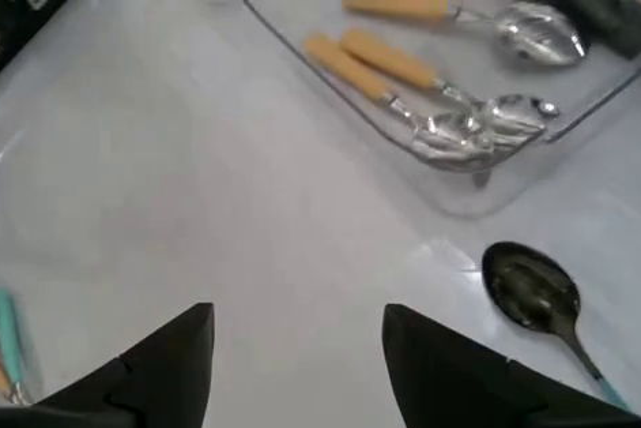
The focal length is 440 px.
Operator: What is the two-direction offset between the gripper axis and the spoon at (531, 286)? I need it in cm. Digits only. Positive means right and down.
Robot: [+15.3, +5.8]
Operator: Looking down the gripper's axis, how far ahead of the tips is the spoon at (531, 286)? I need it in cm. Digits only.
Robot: 14.3
